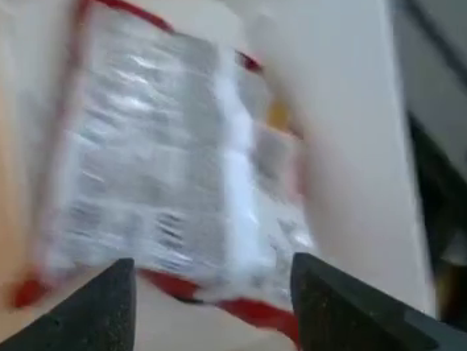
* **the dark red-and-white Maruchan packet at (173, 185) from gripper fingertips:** 5.8 cm.
